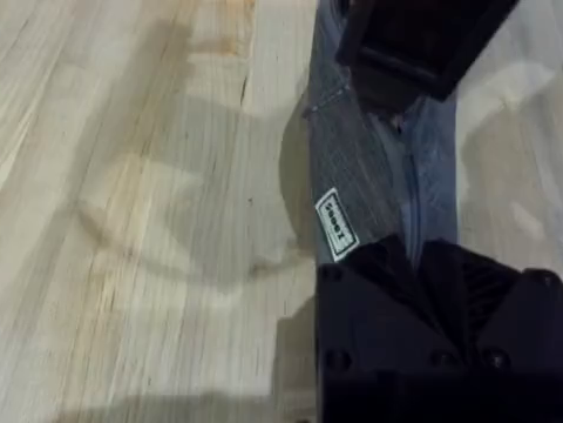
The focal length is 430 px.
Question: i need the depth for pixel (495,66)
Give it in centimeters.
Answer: 35.8 centimeters or so.

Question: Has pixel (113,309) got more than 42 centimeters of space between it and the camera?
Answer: No

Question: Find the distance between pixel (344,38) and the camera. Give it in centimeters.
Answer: It's about 15.4 centimeters away.

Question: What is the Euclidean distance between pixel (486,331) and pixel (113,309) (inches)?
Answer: About 8.1 inches, straight-line.

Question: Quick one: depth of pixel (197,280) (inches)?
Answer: About 10.1 inches from the camera.

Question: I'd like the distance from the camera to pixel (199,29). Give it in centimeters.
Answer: Its depth is about 35.0 centimeters.

